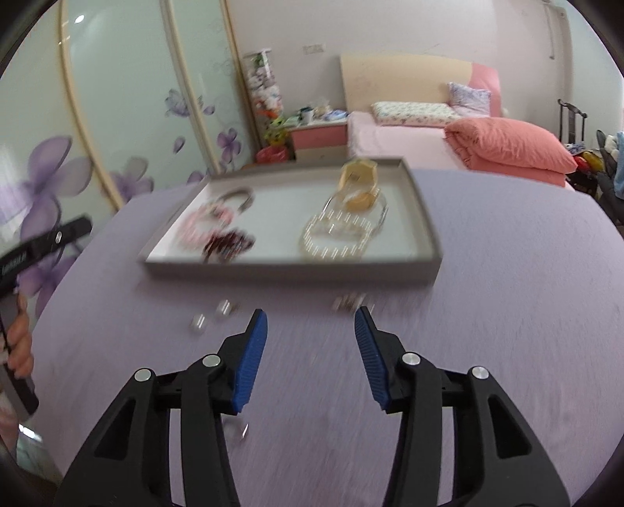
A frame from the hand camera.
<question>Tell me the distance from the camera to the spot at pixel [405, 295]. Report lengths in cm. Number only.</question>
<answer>19.2</answer>
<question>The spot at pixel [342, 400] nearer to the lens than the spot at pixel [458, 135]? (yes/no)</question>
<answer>yes</answer>
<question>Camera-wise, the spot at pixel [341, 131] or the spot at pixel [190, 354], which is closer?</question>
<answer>spot at pixel [190, 354]</answer>
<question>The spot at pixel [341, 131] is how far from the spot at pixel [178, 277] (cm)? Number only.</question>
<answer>179.1</answer>
